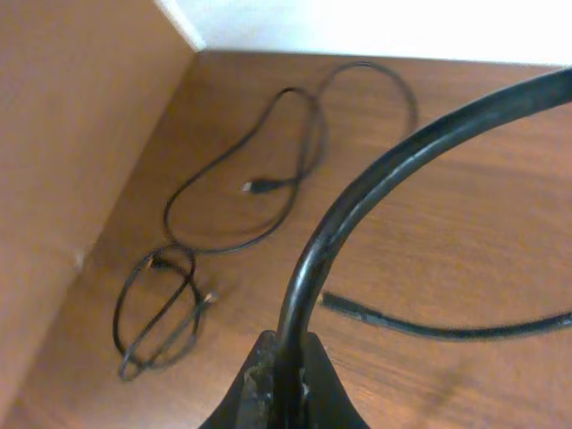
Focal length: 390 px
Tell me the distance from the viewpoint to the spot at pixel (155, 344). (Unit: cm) 51.7 cm
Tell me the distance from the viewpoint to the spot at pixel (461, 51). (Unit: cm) 49.2 cm
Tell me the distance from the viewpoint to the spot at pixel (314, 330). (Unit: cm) 44.2 cm
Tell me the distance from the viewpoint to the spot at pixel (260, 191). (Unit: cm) 54.7 cm
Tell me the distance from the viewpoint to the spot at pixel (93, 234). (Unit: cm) 62.0 cm
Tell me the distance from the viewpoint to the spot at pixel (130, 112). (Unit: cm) 64.1 cm
